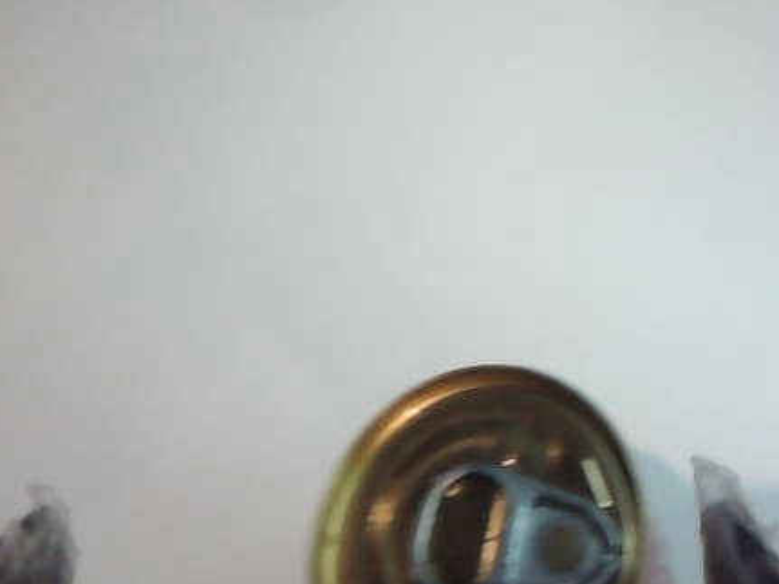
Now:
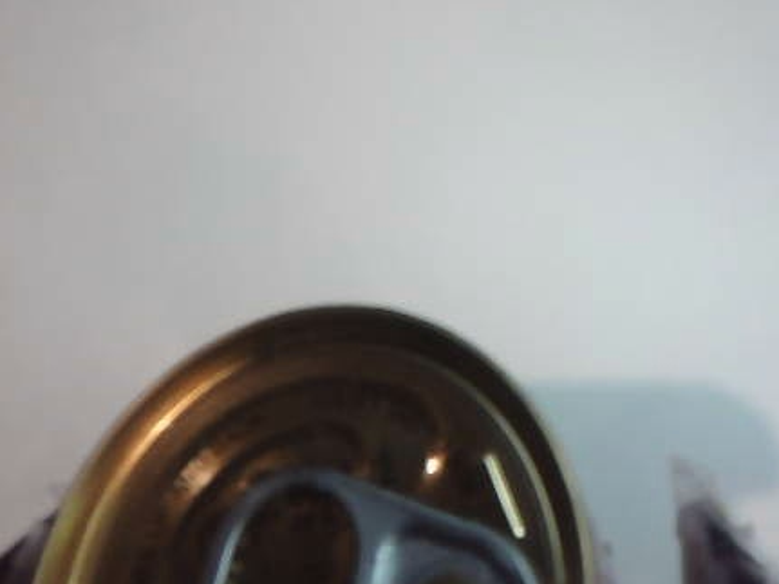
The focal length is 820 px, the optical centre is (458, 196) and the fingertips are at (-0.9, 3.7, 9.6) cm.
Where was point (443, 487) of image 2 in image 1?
[558, 476]
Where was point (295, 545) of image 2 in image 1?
[470, 507]
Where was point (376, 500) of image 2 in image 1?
[519, 482]
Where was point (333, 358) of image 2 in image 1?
[497, 395]
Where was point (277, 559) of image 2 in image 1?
[460, 515]
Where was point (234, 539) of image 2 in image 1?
[434, 502]
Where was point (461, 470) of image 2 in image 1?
[569, 468]
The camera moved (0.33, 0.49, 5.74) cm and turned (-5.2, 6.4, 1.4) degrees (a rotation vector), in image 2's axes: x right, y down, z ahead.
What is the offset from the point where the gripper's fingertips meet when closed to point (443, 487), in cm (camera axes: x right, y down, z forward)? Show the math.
Same point in image 1: (558, 476)
Lens distortion: small
Corrected for the turn = (558, 476) rotated by (5.2, -6.4, -1.4) degrees = (470, 392)
Parallax in y = 392 - 487 = -95 px
Pixels from centre = 392 - 196 = 196 px
Depth = (focal length · move down - pixels from centre · move ahead) / parallax = (820 · 0.49 - 196 · 5.74) / (-95) = (401.8 - 1125.04) / (-95) = -723.24 / (-95) = 7.6 cm
Right of the camera = (x - centre x) · depth / focal length = (443 - 458) · 7.6 / 820 = -0.1 cm
Down from the camera = (y - centre y) · depth / focal length = (487 - 196) · 7.6 / 820 = 2.7 cm
Offset = (right, down, depth) - fingertips = (-0.1, 2.7, 7.6) - (-0.9, 3.7, 9.6) = (0.8, -1.0, -2.0) cm
If I closed now, would that point be between the fingertips? no
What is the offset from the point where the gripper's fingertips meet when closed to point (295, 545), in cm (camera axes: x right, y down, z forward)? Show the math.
Same point in image 1: (470, 507)
Lens distortion: small
Corrected for the turn = (470, 507) rotated by (5.2, -6.4, -1.4) degrees = (386, 426)
Parallax in y = 426 - 545 = -119 px
Pixels from centre = 426 - 196 = 230 px
Depth = (focal length · move down - pixels from centre · move ahead) / parallax = (820 · 0.49 - 230 · 5.74) / (-119) = (401.8 - 1320.2) / (-119) = -918.4 / (-119) = 7.7 cm
Right of the camera = (x - centre x) · depth / focal length = (295 - 458) · 7.7 / 820 = -1.5 cm
Down from the camera = (y - centre y) · depth / focal length = (545 - 196) · 7.7 / 820 = 3.3 cm
Offset = (right, down, depth) - fingertips = (-1.5, 3.3, 7.7) - (-0.9, 3.7, 9.6) = (-0.6, -0.4, -1.9) cm
If I closed now, would that point be between the fingertips? maybe
